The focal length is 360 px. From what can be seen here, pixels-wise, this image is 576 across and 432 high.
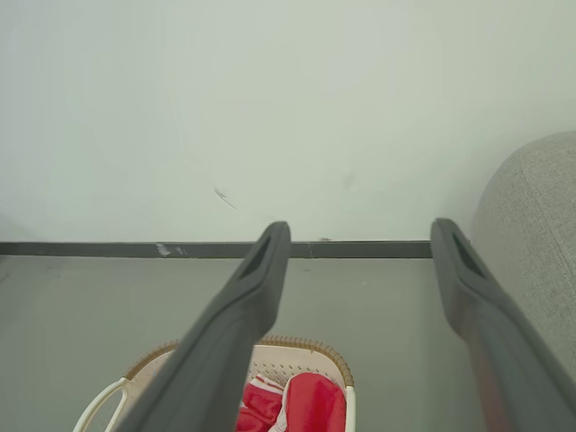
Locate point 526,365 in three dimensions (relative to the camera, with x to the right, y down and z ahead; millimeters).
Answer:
(44, 28, 59)

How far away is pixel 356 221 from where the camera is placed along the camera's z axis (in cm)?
66.8

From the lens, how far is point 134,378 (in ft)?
1.528

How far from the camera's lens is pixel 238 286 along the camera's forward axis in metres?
0.086

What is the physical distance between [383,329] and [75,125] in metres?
0.656

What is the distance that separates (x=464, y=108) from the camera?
477 millimetres

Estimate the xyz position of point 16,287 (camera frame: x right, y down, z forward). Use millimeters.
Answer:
(-637, 169, 922)

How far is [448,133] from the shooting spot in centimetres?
50.8

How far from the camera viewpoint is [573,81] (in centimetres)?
41.2

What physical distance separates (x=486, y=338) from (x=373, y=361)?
533mm

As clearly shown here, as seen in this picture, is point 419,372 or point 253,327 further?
point 419,372

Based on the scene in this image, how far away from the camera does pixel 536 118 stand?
0.456m

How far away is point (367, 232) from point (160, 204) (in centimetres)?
42.7

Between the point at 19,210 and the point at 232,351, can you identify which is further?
the point at 19,210

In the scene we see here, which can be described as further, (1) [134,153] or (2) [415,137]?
(1) [134,153]

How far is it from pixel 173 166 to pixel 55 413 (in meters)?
0.458

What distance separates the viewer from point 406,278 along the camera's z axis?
65.8cm

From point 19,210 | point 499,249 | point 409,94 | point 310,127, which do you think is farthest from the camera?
point 19,210

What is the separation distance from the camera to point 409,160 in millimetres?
556

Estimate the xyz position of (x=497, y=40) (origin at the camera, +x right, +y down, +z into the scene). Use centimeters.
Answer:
(26.0, -22.1, 41.2)

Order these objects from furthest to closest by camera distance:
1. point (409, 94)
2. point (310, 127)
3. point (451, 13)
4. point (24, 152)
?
point (24, 152)
point (310, 127)
point (409, 94)
point (451, 13)

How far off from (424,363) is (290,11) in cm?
53.9

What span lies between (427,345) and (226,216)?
0.452 meters
